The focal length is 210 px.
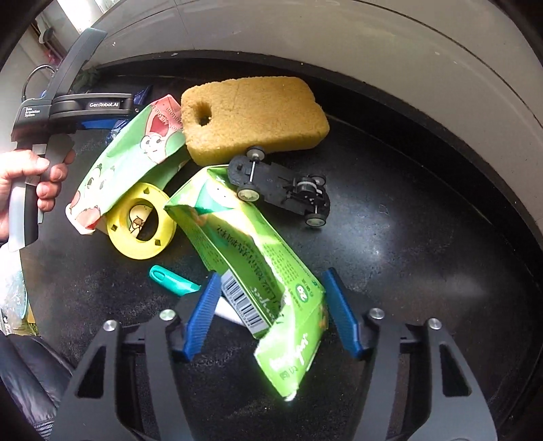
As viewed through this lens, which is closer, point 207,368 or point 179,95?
point 207,368

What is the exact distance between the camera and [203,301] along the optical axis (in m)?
0.09

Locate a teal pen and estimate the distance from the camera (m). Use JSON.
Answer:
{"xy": [173, 280], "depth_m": 0.134}

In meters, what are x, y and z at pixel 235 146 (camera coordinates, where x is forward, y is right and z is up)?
(0.122, -0.024, 0.047)

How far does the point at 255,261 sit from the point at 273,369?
0.06 meters

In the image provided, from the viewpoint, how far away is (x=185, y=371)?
0.404 ft

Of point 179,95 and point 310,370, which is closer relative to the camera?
point 310,370

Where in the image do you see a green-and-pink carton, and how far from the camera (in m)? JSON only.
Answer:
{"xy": [129, 159], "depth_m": 0.125}

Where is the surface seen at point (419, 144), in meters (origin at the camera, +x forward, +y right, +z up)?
(0.135, 0.124, 0.066)

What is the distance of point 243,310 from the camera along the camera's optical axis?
12.2cm

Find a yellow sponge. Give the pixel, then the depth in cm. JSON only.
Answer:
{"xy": [251, 115], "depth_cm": 12.8}

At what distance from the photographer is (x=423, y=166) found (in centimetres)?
15.0

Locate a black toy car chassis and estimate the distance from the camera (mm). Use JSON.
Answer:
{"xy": [282, 190], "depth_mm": 129}

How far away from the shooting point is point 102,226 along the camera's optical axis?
126mm

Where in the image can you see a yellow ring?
[141,224]

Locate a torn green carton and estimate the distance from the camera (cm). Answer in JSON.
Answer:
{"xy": [251, 244], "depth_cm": 10.6}

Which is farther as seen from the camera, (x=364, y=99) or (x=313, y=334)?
(x=364, y=99)

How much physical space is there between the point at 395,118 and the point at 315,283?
0.14 metres

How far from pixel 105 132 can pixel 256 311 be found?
33.5 cm

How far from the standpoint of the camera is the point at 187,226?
123mm

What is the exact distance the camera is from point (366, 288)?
0.13 meters

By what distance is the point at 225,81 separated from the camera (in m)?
0.13

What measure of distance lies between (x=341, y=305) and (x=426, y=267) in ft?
0.32
